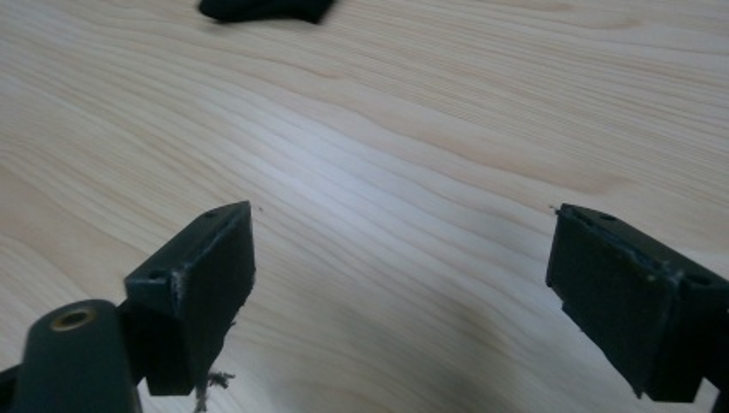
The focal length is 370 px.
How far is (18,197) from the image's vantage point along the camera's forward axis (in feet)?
0.569

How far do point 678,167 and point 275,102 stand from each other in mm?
174

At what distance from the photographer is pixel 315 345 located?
12.8cm

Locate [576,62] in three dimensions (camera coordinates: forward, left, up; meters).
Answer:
(0.175, -0.101, 0.068)

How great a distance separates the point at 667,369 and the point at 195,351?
84 mm

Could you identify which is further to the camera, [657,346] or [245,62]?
[245,62]

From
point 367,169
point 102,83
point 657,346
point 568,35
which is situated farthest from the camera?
point 102,83

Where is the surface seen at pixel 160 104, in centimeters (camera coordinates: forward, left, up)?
(19.3, 10.5, 5.4)

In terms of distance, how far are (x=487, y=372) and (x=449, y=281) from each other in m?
0.031

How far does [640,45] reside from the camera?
6.92 inches

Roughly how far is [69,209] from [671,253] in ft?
0.699

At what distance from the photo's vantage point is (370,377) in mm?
121

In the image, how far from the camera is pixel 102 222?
0.529 feet

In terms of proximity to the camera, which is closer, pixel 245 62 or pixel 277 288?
pixel 277 288

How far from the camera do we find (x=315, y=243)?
14.5 centimetres

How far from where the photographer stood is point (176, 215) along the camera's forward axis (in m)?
0.158

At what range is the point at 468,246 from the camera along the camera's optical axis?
13.8 cm
